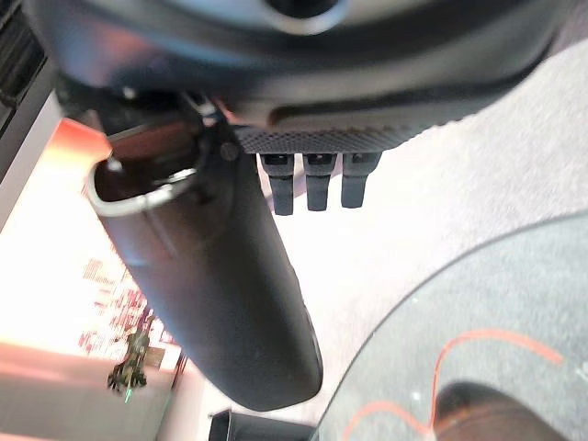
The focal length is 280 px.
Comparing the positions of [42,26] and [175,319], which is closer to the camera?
[42,26]

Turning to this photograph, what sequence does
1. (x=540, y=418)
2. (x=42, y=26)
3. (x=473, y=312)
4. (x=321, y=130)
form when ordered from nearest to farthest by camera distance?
(x=42, y=26), (x=321, y=130), (x=540, y=418), (x=473, y=312)

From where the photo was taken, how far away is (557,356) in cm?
16.0

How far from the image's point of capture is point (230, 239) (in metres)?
0.063

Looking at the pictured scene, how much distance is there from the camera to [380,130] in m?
0.066

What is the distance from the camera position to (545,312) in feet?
0.566

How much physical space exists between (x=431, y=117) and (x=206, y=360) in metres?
0.082

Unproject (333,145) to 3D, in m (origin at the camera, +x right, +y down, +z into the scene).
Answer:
(0.011, -0.023, 0.075)

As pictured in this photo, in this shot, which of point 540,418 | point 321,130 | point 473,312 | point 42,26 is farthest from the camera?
point 473,312

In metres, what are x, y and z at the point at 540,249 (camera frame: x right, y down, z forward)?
(0.165, 0.012, 0.186)

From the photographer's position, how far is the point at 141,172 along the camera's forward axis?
2.43 inches

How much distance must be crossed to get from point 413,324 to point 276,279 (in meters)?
0.239

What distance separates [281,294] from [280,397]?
0.037 m

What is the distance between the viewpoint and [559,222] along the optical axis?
7.14 inches

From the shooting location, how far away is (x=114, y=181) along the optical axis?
0.064m

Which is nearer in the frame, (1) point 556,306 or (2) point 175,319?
(2) point 175,319

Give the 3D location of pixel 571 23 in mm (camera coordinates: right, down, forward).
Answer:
(593, -443, 573)

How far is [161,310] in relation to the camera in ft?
0.225

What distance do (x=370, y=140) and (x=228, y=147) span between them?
0.118 feet

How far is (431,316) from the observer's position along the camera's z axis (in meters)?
0.251

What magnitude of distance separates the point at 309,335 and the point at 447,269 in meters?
0.206

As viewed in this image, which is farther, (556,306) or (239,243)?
(556,306)
